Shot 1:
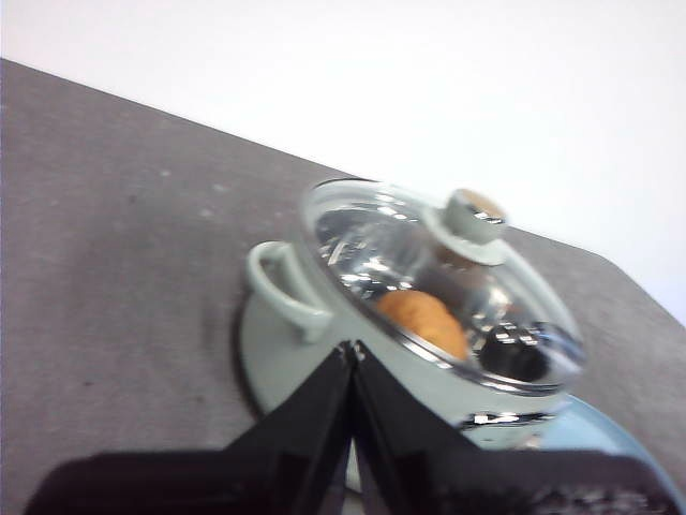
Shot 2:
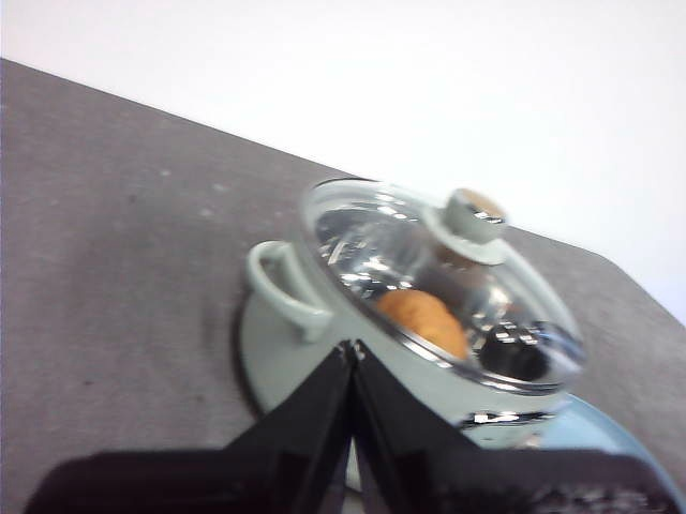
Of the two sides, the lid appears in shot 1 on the right.
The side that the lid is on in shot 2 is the right.
